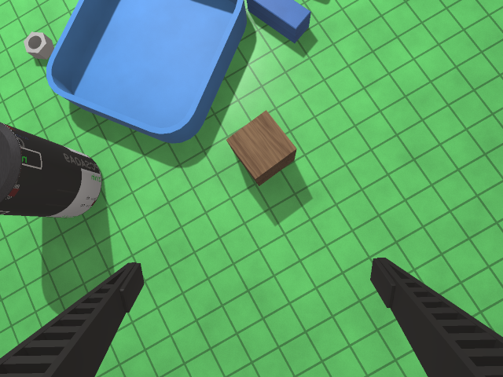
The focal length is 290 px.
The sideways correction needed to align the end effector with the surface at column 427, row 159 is 175 mm to the right.
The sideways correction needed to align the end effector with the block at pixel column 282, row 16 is 29 mm to the right.
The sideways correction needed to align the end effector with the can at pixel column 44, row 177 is 175 mm to the left.
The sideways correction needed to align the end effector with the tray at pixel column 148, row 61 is 122 mm to the left.
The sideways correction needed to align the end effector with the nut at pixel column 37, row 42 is 261 mm to the left.
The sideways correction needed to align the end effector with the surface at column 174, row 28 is 92 mm to the left.
